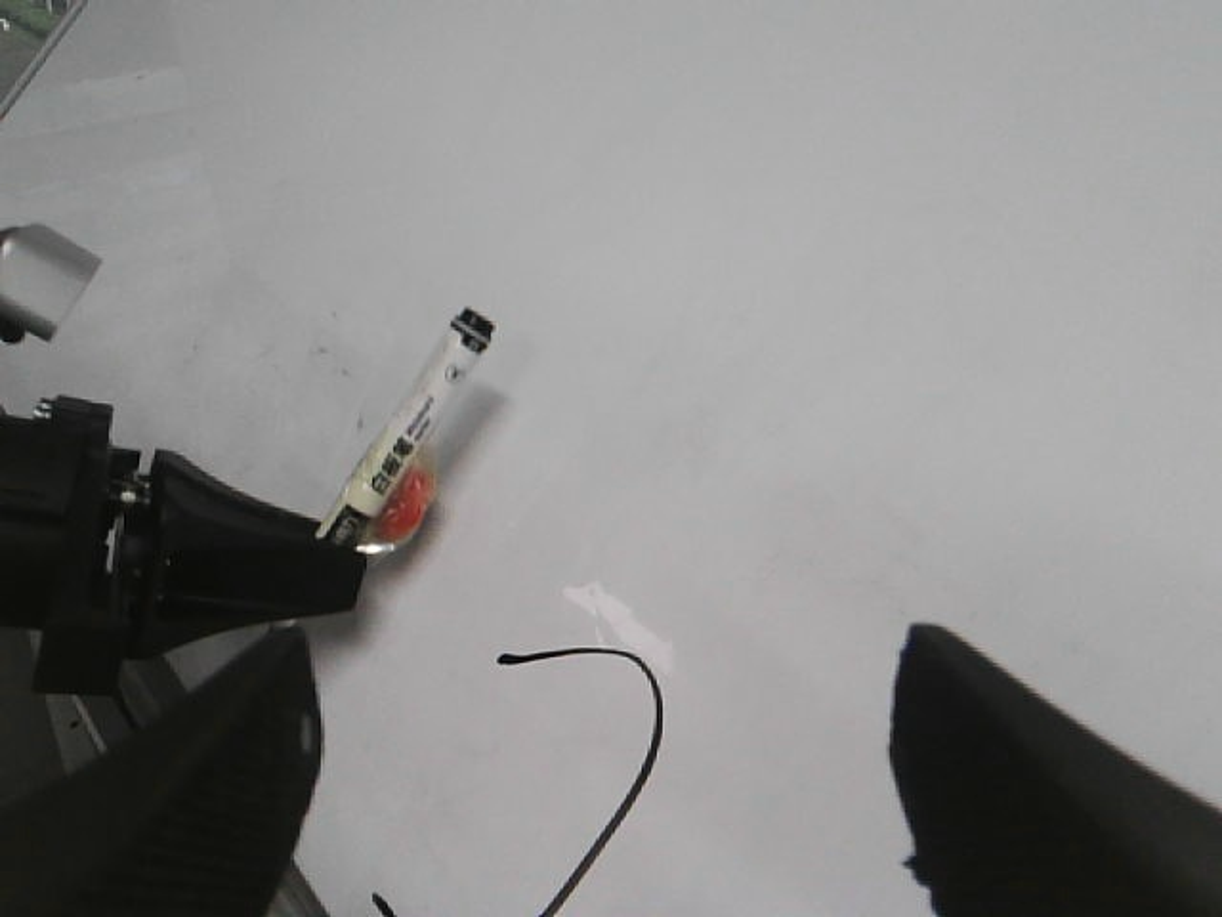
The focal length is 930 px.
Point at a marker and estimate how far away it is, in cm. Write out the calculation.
Location: (388, 459)
Endpoints: (333, 542), (482, 315)
Apparent size = √((482 - 333)² + (542 - 315)²) = 272 px
True size ≈ 9.4 cm
Depth = focal length · true size / apparent size = 930 · 9.4 / 272 = 32.1 cm
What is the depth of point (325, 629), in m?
0.362
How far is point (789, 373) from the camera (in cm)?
30.6
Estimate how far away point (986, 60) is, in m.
0.311
